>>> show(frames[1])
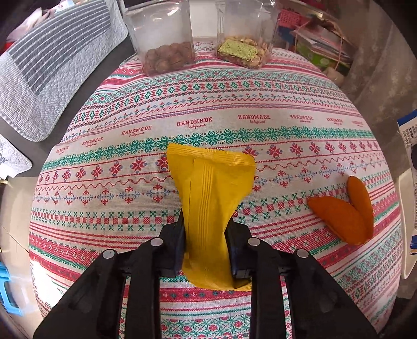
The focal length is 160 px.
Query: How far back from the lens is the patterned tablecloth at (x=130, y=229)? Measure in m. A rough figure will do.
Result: 0.13 m
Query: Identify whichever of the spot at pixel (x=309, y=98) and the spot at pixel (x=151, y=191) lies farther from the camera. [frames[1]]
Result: the spot at pixel (x=309, y=98)
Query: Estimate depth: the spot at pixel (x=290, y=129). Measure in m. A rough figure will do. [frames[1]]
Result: 0.17 m
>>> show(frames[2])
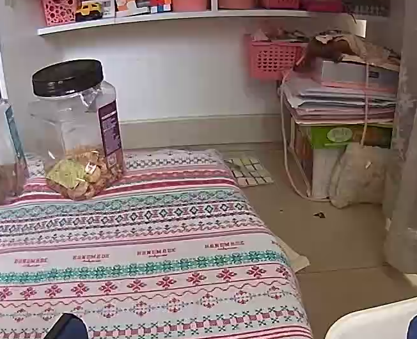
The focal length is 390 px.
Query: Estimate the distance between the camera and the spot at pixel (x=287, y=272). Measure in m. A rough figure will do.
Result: 0.37 m
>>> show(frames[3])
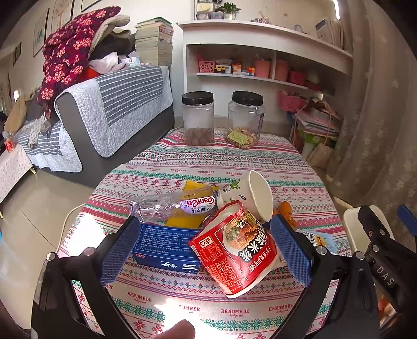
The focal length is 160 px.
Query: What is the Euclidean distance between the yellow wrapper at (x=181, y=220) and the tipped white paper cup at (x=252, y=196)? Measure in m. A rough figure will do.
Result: 0.14 m
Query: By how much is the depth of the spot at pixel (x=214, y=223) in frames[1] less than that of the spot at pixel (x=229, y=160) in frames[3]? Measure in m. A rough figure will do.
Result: 0.36 m
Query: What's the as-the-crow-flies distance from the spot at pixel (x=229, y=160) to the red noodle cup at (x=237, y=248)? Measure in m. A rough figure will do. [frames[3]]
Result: 0.32 m
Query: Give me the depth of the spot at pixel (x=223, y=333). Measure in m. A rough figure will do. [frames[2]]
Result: 0.30 m
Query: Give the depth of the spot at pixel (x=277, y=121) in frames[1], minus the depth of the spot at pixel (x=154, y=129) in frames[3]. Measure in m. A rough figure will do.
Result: -0.74 m
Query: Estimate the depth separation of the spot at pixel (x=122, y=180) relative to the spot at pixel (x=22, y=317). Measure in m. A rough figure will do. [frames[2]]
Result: 0.23 m
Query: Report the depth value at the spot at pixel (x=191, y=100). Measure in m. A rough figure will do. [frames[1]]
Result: 0.19 m
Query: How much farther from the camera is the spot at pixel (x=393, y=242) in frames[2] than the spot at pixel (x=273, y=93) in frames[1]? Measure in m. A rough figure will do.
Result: 0.49 m
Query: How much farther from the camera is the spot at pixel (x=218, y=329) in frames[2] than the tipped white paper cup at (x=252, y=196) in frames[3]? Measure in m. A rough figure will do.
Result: 0.08 m
